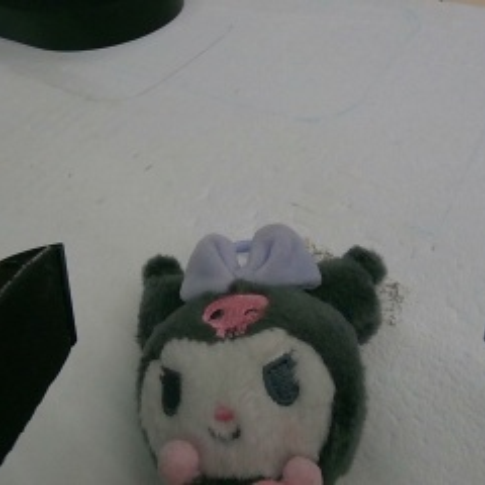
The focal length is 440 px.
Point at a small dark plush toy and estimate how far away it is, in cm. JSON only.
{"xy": [255, 328], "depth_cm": 11.1}
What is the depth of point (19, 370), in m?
0.075
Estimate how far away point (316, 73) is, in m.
0.293
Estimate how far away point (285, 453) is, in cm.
9.7
